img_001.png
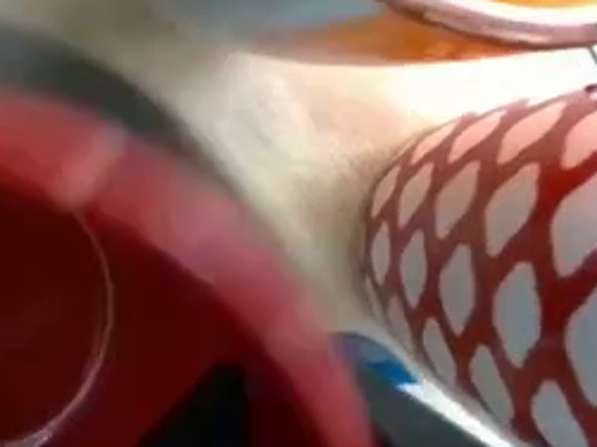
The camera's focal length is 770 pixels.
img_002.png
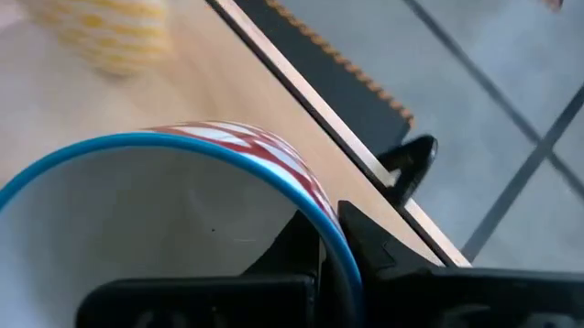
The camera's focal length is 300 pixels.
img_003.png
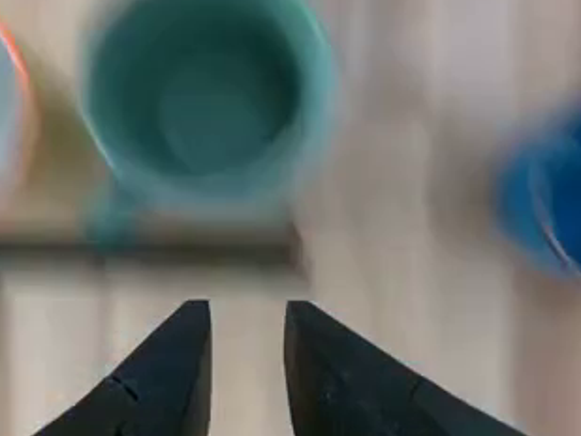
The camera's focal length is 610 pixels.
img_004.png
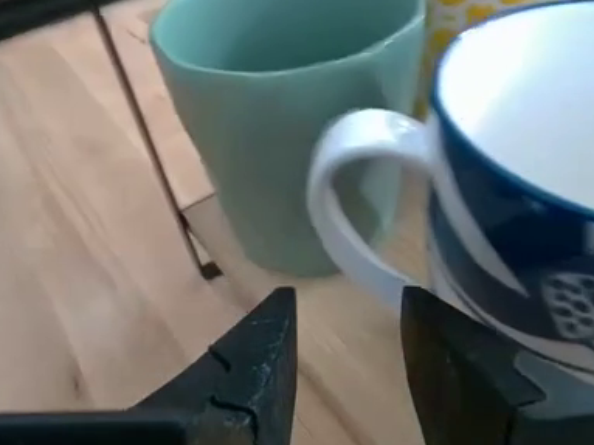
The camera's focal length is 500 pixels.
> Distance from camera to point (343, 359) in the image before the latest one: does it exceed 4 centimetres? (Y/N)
Y
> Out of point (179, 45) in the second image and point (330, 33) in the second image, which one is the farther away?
Point (330, 33) in the second image is further.
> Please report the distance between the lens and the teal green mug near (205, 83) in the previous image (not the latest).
It's roughly 30.1 centimetres from the lens.
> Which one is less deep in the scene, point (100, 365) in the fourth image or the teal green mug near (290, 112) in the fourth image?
The teal green mug near (290, 112) in the fourth image is closer to the camera.
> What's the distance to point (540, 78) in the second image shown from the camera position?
It's roughly 160.3 centimetres from the lens.
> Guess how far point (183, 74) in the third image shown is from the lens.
29.8 centimetres, roughly.
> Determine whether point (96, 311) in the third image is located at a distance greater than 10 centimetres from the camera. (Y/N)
Y
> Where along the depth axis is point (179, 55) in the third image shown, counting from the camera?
Somewhere near 28.0 centimetres.
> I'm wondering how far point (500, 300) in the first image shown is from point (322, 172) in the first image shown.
I get 6.8 centimetres.
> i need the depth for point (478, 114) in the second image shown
Depth: 143.9 centimetres.
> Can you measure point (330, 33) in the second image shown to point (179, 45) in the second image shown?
approx 124.0 centimetres
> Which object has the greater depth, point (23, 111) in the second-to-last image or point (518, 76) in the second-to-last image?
That would be point (518, 76) in the second-to-last image.
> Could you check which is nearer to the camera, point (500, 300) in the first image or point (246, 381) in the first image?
The closer one is point (246, 381) in the first image.
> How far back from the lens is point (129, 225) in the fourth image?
Estimated at 30.7 centimetres.
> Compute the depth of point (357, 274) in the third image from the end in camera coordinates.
I'd estimate 6.8 centimetres.
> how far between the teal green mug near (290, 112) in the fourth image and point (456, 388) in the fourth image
approx 8.9 centimetres
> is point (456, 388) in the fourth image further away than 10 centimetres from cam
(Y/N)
N
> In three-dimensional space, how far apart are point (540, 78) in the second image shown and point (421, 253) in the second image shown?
Somewhere around 193.4 centimetres.
